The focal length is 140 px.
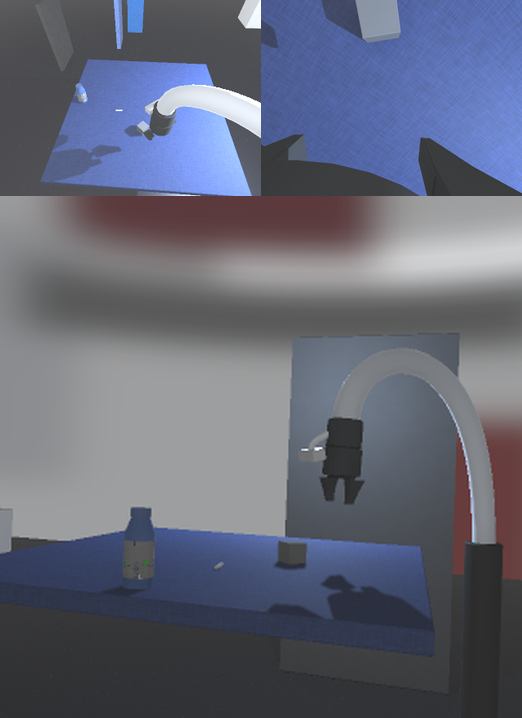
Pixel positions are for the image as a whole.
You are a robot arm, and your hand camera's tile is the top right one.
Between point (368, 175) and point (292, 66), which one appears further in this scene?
point (292, 66)

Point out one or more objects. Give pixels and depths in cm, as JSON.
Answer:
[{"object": "cube", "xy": [378, 19], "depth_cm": 14.5}]

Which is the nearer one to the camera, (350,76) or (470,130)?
(350,76)

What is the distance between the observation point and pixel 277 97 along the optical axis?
205 mm

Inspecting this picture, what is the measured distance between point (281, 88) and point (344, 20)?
13.0 centimetres

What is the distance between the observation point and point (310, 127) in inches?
8.54

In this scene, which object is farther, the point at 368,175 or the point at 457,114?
the point at 457,114

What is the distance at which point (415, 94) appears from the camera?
20.7cm

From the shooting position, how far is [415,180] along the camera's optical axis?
24.5 centimetres

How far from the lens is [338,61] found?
19.4 cm

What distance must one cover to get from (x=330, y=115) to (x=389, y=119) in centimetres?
8.7

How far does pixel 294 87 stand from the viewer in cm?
20.1

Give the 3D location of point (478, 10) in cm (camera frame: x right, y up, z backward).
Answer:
(10.9, 10.9, -18.1)

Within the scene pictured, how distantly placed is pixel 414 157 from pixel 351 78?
0.524ft

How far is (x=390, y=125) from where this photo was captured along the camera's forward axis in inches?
8.59

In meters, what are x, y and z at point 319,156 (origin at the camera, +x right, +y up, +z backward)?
(-0.115, -0.093, -0.230)

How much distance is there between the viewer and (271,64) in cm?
19.3

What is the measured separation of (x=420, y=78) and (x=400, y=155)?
12.6cm
